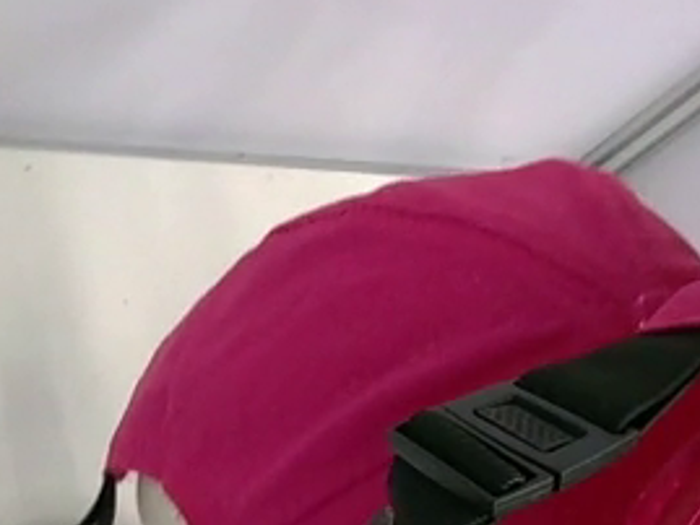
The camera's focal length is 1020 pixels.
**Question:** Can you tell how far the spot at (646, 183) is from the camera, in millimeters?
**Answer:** 1015 mm

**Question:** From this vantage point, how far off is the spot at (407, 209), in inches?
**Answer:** 9.8 in

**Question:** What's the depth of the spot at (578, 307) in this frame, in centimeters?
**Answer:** 21.4 cm

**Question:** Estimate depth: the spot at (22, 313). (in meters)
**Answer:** 0.649 m

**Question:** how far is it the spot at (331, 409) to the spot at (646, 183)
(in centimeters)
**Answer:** 85.8 cm

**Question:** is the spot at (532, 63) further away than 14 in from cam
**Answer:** Yes

